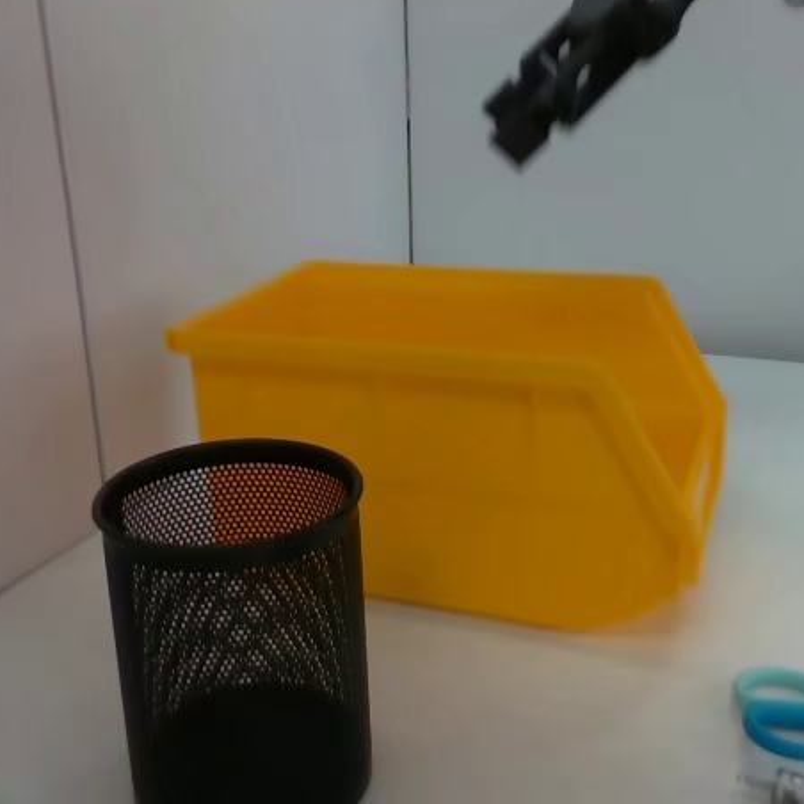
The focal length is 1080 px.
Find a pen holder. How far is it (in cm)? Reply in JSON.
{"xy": [235, 616], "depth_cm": 30.6}
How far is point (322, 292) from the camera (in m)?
0.56
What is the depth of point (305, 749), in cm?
32.7
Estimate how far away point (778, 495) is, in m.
0.56
